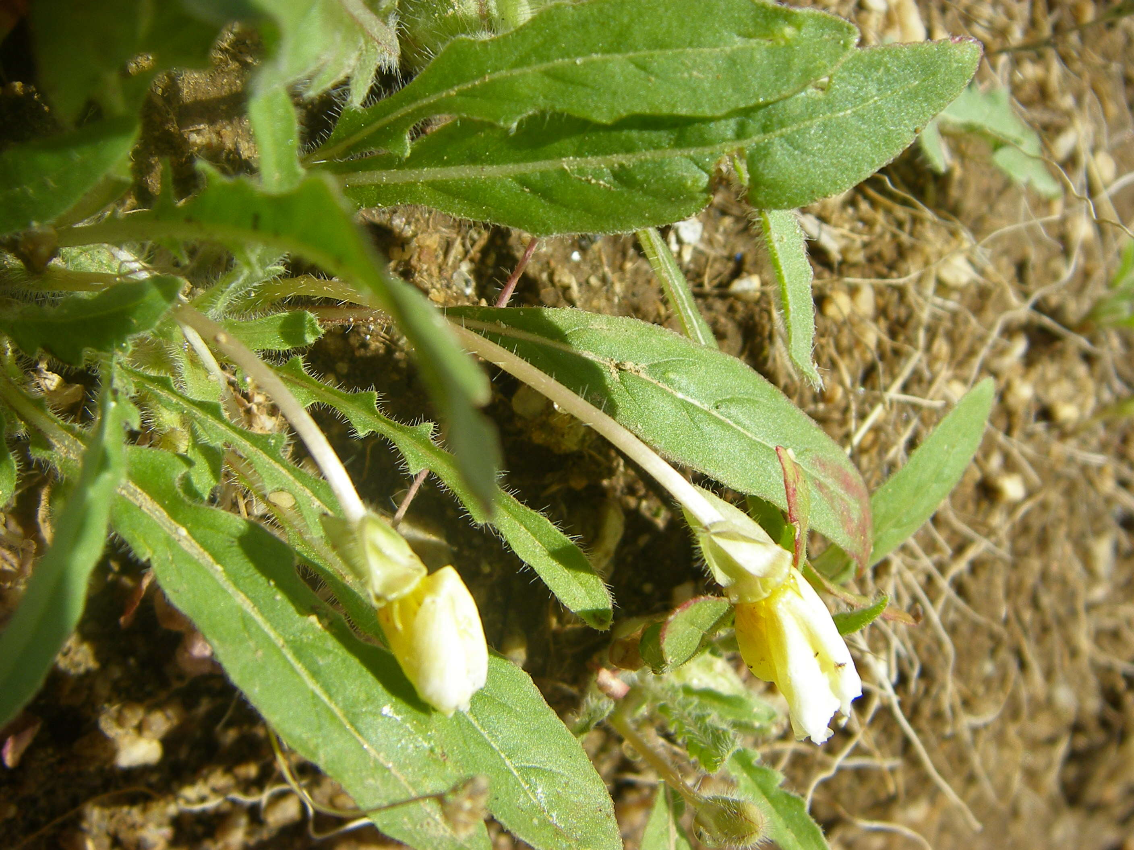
The white flower petal @ (439,640) has a width of 0.8 cm.
The lance-shaped leaf @ (673,151) sits 10.5 cm from the camera.
Tip to tip, the lance-shaped leaf @ (673,151) measures about 6.3 cm.
